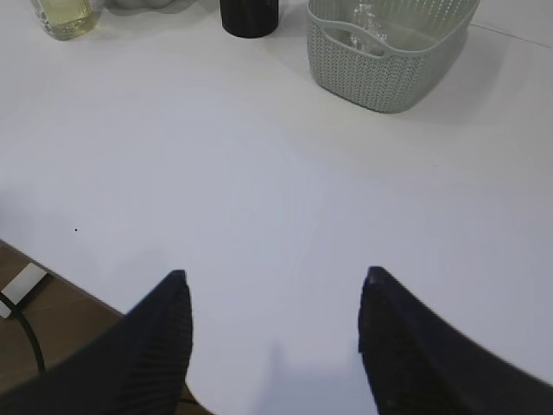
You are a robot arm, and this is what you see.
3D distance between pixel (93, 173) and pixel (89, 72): 16.9 cm
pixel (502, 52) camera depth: 56.5 cm
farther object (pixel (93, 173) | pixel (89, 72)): pixel (89, 72)
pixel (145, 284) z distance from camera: 35.3 cm
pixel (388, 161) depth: 44.2 cm
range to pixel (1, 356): 104.8 cm
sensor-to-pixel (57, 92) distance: 50.1 cm
